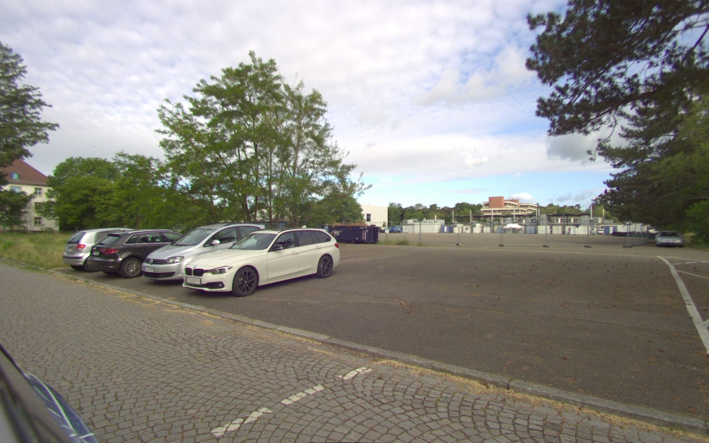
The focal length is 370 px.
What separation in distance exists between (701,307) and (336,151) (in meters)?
19.6

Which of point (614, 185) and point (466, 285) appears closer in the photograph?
point (466, 285)

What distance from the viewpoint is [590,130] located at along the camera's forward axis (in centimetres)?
915

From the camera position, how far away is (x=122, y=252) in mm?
11123

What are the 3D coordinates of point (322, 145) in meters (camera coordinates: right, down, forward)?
(-1.65, -4.51, 22.85)

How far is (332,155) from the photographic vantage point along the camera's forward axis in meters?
23.9

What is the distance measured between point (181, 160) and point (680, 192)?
43288mm

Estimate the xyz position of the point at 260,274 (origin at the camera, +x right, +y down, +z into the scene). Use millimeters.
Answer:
(-2060, 1232, 8540)

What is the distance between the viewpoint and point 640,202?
3672cm

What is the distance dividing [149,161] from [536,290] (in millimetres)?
16546

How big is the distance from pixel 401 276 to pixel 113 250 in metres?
8.61

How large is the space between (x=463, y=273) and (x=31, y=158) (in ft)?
237

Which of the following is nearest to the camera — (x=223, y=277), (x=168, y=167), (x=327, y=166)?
(x=223, y=277)

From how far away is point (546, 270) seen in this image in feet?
36.5

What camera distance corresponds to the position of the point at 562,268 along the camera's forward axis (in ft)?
37.1

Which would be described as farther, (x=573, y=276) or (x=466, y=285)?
(x=573, y=276)

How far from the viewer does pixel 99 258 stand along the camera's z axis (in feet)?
35.8

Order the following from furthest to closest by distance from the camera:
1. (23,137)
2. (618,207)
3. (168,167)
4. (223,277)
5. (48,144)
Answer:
1. (48,144)
2. (23,137)
3. (618,207)
4. (168,167)
5. (223,277)

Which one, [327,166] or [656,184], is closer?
[327,166]

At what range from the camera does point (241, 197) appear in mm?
16926

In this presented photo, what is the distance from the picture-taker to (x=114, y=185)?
73693 mm

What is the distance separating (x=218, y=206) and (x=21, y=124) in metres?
62.1

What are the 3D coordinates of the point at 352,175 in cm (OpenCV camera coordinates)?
(19, -272, 2315)
